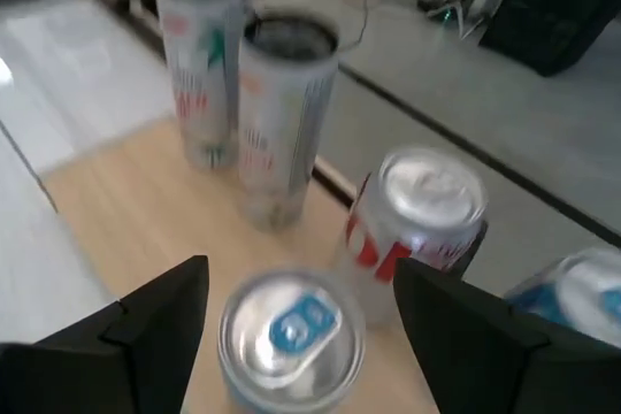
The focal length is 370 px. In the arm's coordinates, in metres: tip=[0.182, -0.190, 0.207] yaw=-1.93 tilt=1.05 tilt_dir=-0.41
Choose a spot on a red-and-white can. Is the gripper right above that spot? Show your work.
Red-and-white can: at (415, 224)
Spot straight below the gripper: (289, 320)
Gap right in the image ≈ 0.067 m
Gap up in the image ≈ 0.056 m
Image right, in the arm's axes = (cos(yaw), sin(yaw)) = (cos(-1.93), sin(-1.93)) = (-0.352, -0.936)
Image up, in the arm's axes = (-sin(yaw), cos(yaw)) = (0.936, -0.352)
Move = gap right × image right + gap up × image up = 0.067 × (-0.352, -0.936) + 0.056 × (0.936, -0.352) = (0.029, -0.082) m
New position = tip + move = (0.182, -0.190) + (0.029, -0.082) = (0.211, -0.272) m
Distance to move = √(0.029² + (-0.082)²) = 0.087 m
Lined up (within 0.02 m)? 0.087 ≥ 0.02, so no
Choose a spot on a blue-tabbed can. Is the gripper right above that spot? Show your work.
Blue-tabbed can: at (291, 337)
Spot straight below the gripper: (289, 320)
Gap right in the image ≈ 0.001 m
Gap up in the image ≈ -0.006 m
Image right, in the arm's axes = (cos(yaw), sin(yaw)) = (cos(-1.93), sin(-1.93)) = (-0.352, -0.936)
Image up, in the arm's axes = (-sin(yaw), cos(yaw)) = (0.936, -0.352)
Move = gap right × image right + gap up × image up = 0.001 × (-0.352, -0.936) + (-0.006) × (0.936, -0.352) = (-0.006, 0.001) m
New position = tip + move = (0.182, -0.190) + (-0.006, 0.001) = (0.176, -0.189) m
Distance to move = √((-0.006)² + 0.001²) = 0.006 m
Lined up (within 0.02 m)? 0.006 < 0.02, so yes
